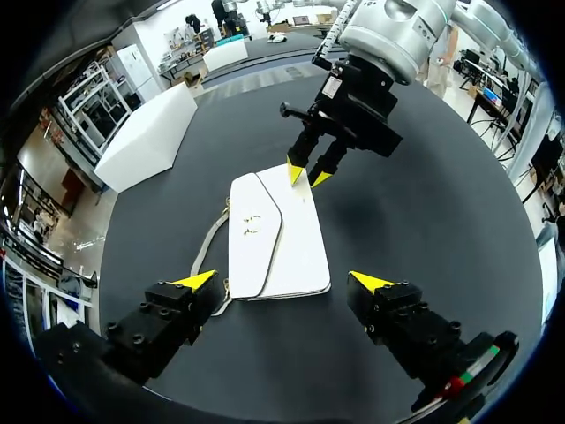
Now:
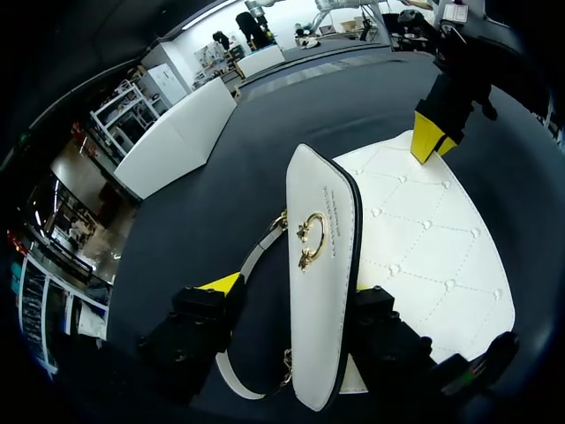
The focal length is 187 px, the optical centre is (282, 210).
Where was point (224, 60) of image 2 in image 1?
[193, 43]
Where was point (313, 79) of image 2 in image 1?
[265, 89]
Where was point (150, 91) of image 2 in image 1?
[116, 73]
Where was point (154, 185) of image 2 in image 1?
[128, 183]
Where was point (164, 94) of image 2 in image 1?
[130, 77]
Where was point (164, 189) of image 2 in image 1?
[137, 186]
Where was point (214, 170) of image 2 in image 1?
[178, 175]
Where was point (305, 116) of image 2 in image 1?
[250, 132]
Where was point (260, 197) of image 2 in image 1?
[212, 200]
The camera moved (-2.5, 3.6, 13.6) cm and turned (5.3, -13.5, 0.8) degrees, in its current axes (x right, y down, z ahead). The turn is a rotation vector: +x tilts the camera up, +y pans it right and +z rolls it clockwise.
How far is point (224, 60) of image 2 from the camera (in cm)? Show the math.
Match in image 1: (193, 43)
Lens distortion: too large to triangulate
Estimated depth: about 366.2 cm
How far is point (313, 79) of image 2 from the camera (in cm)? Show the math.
Match in image 1: (265, 89)
Lens distortion: too large to triangulate
Estimated depth: about 51.7 cm
